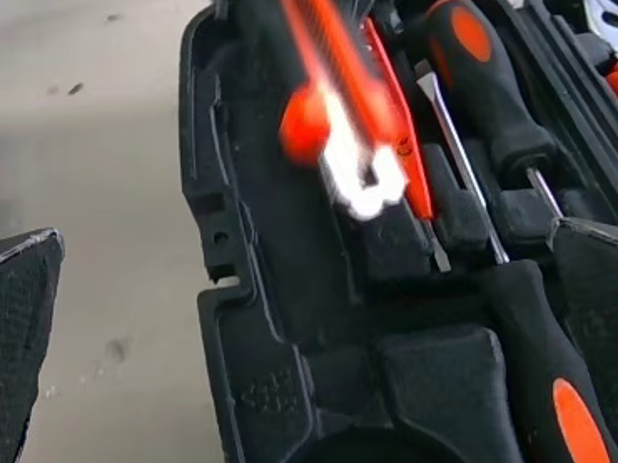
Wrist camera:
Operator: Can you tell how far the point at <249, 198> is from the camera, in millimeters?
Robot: That's 227 millimeters.
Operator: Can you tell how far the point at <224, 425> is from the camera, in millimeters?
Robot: That's 172 millimeters.
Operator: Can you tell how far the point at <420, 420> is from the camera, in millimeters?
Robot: That's 187 millimeters.
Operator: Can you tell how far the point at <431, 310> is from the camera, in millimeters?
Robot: That's 211 millimeters.
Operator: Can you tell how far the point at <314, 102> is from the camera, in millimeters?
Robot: That's 183 millimeters.
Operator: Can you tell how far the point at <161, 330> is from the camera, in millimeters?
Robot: That's 216 millimeters.
